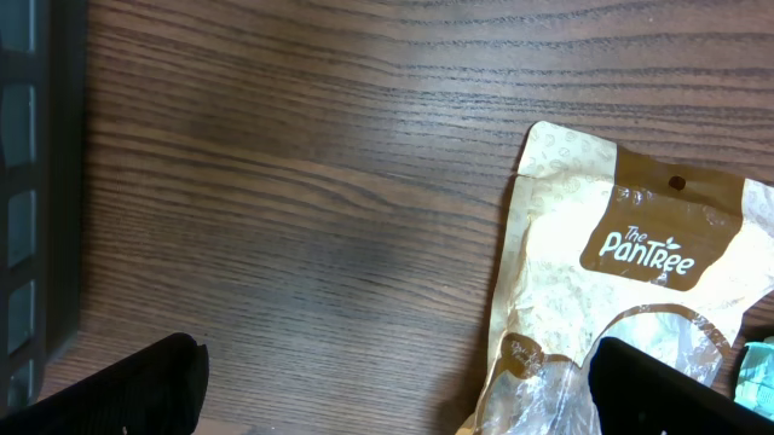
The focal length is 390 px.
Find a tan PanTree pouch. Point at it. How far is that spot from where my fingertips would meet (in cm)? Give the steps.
Where the fingertips would meet: pixel (384, 357), depth ≈ 9.5 cm
Tan PanTree pouch: pixel (637, 251), depth ≈ 19.4 cm
Forward = object depth - fingertip depth = 19.4 - 9.5 = 9.9 cm
Right of the fingertips ≈ 12.5 cm
Down from the fingertips ≈ -1.7 cm
Straight-line distance = sqrt(forward^2 + right^2 + down^2) = sqrt(9.9^2 + 12.5^2 + (-1.7)^2) = 16.0 cm
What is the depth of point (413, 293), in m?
0.21
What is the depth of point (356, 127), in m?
0.18
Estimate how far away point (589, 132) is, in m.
0.19
